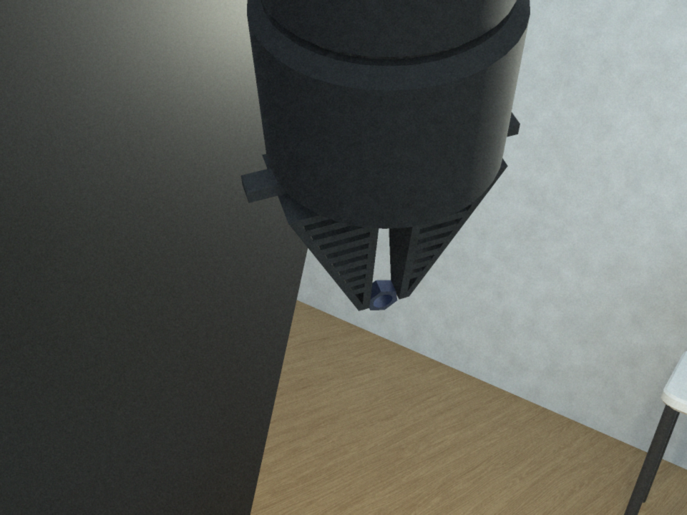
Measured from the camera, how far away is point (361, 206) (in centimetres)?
23.5

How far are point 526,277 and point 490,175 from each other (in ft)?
7.951

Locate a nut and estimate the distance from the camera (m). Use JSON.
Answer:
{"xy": [382, 295], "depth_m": 0.334}

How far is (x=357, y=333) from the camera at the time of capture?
289.7 centimetres

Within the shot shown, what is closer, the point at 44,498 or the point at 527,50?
the point at 44,498

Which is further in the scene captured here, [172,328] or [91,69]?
[172,328]

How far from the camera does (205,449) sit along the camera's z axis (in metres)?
0.639

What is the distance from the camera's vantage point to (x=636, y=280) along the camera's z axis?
2423 mm

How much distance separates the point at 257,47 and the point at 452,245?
8.322 feet

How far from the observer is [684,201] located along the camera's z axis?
2321 millimetres

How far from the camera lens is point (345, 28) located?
0.192 m

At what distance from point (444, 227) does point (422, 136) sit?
0.087 metres

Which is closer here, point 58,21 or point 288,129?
point 288,129

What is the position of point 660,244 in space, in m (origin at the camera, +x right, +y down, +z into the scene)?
(0.968, -0.040, 2.373)

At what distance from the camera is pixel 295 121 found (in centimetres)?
22.1

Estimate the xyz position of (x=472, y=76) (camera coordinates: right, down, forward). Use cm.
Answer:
(3.4, -4.7, 20.3)

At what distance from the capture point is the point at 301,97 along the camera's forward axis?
211mm

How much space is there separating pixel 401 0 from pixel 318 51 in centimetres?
2.9
